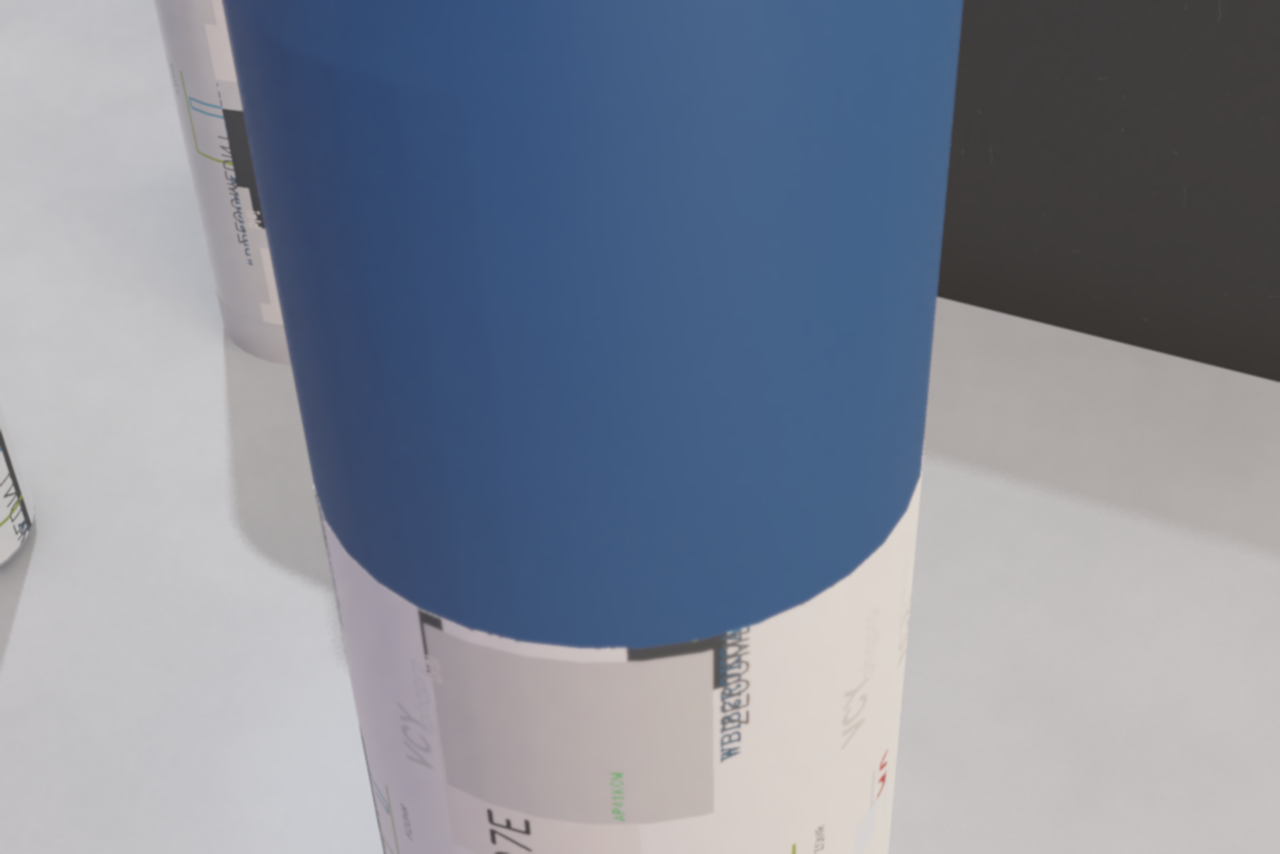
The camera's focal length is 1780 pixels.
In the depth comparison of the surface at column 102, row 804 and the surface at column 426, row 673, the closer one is the surface at column 426, row 673.
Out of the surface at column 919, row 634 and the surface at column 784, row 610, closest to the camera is the surface at column 784, row 610.
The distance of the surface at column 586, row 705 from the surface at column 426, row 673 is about 2.3 centimeters.
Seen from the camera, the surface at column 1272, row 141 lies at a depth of 47.4 centimeters.
